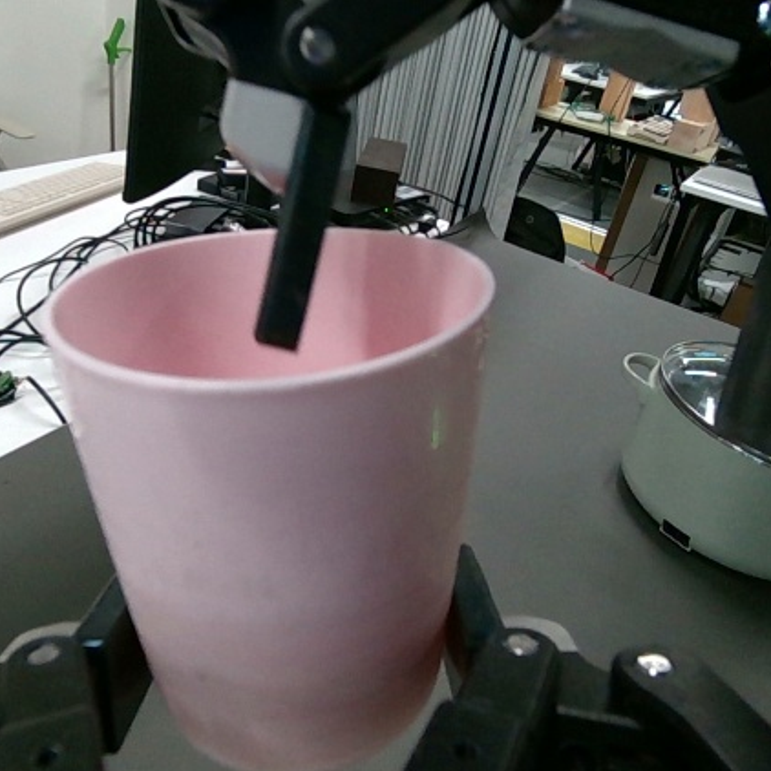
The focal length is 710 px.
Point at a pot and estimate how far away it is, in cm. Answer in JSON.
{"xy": [768, 517], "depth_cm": 61.8}
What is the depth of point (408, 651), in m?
0.116
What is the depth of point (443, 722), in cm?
9.0
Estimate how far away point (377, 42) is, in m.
0.117
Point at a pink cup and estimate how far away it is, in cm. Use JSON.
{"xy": [280, 490], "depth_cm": 8.7}
